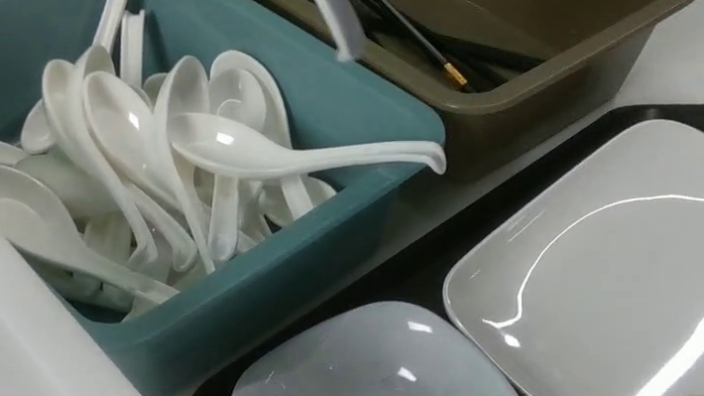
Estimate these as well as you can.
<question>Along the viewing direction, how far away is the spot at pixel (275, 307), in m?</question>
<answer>roughly 0.473 metres</answer>
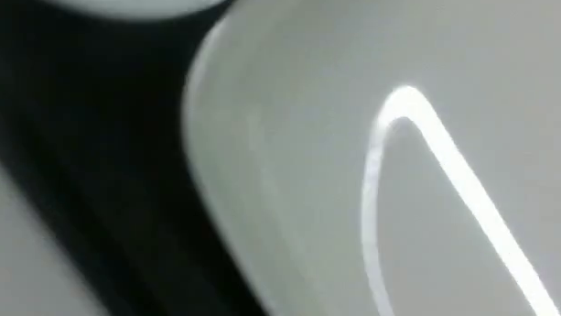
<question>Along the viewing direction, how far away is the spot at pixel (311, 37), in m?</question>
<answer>roughly 0.222 metres</answer>
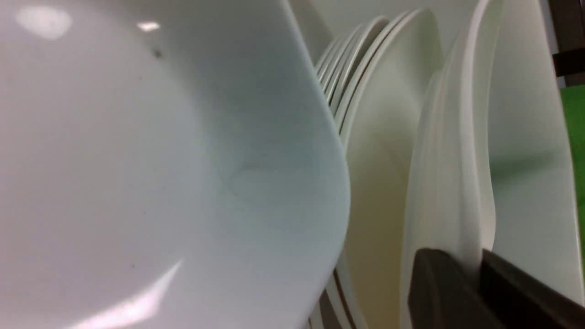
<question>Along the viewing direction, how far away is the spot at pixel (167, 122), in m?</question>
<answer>roughly 0.109 metres</answer>
